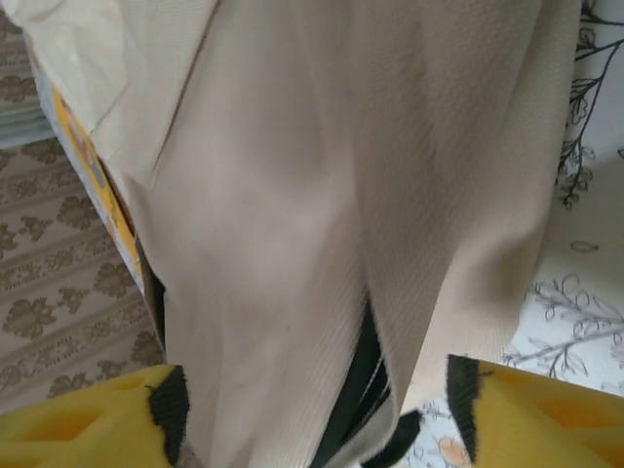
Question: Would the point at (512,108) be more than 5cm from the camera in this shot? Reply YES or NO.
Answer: YES.

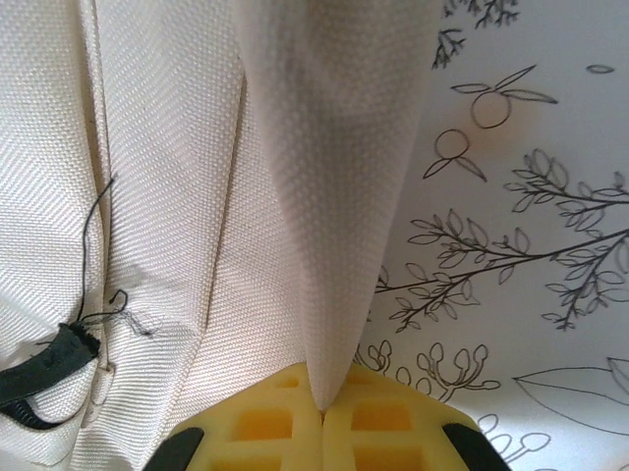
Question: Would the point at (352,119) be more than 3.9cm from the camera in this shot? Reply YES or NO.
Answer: YES.

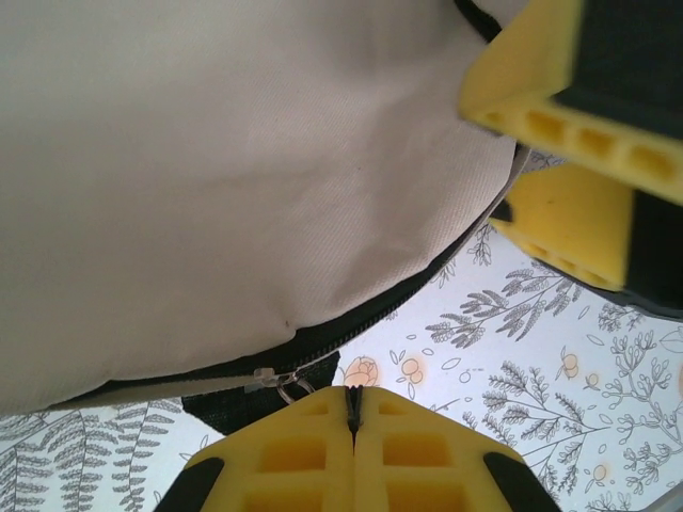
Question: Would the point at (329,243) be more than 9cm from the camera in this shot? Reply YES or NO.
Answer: YES.

